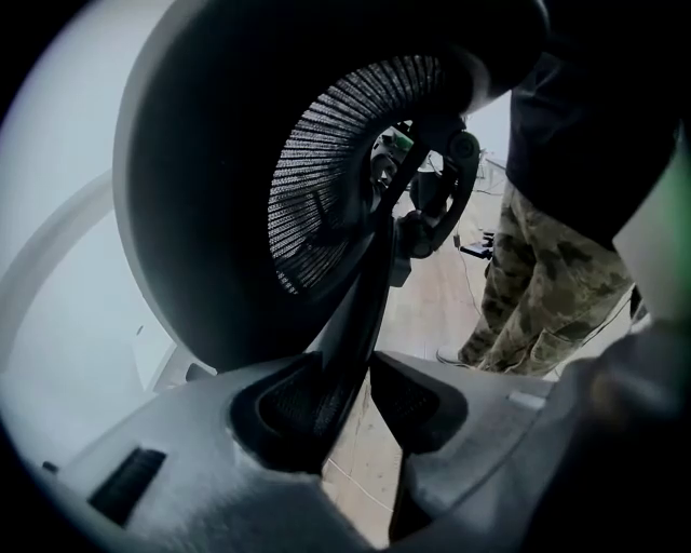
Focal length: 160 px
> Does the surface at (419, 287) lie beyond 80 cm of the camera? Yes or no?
Yes.
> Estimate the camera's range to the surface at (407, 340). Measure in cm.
Roughly 95.7 cm.
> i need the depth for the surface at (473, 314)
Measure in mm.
Roughly 930 mm.
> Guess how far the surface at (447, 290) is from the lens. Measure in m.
Roughly 1.135 m.
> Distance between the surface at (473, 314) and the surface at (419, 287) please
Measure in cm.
Roughly 44.4 cm.
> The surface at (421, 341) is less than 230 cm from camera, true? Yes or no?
Yes.
